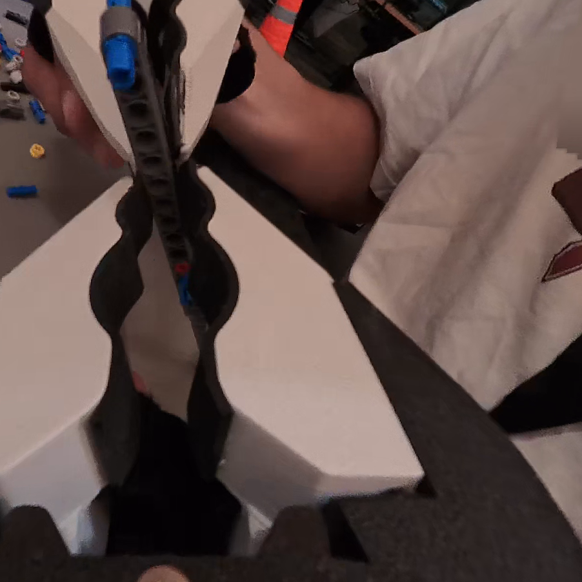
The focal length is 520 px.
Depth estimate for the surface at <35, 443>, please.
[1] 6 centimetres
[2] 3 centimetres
[1]
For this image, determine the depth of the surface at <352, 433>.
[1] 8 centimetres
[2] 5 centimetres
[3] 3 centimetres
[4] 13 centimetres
[1]
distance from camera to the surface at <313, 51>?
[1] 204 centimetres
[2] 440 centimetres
[2]
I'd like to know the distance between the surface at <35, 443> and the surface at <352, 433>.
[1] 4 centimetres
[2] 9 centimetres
[1]
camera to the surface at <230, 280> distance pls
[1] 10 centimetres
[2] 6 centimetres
[1]
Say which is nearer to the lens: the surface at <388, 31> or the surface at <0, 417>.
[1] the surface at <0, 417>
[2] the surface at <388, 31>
[1]
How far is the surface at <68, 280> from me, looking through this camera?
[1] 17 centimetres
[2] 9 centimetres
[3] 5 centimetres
[2]
